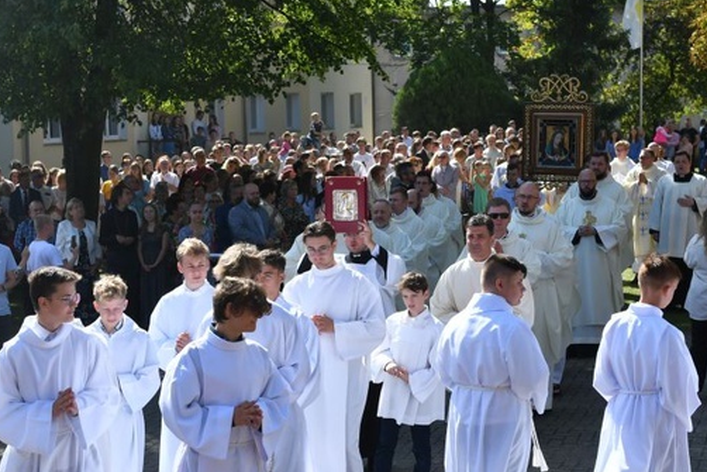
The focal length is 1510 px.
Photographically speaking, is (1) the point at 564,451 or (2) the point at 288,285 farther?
(1) the point at 564,451

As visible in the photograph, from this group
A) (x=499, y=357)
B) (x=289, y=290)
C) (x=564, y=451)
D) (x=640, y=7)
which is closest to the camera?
(x=499, y=357)

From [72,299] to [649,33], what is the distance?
46.1 meters

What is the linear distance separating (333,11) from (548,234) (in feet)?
27.0

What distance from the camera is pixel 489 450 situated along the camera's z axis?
27.7 feet

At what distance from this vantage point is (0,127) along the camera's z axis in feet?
118

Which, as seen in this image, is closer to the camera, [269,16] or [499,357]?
[499,357]

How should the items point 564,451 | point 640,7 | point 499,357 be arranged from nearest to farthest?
point 499,357
point 564,451
point 640,7

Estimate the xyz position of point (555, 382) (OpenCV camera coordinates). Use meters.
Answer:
(1.93, 1.40, 14.49)

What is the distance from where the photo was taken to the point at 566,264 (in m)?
14.4

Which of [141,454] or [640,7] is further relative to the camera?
[640,7]

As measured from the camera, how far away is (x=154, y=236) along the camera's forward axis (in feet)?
58.8

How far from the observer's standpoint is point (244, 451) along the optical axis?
7.44 meters

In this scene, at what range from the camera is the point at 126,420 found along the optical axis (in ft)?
29.6

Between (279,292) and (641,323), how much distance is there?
2.41m

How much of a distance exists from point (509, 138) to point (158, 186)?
874 cm

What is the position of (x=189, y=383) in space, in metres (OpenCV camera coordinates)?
(-0.79, 0.71, 7.26)

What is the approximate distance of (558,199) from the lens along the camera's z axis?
18504 millimetres

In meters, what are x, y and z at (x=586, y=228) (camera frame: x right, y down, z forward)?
(2.46, -0.07, 16.04)

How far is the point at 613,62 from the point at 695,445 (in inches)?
1445

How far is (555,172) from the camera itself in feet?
59.6

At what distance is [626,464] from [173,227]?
35.8ft

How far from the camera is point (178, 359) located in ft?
24.1
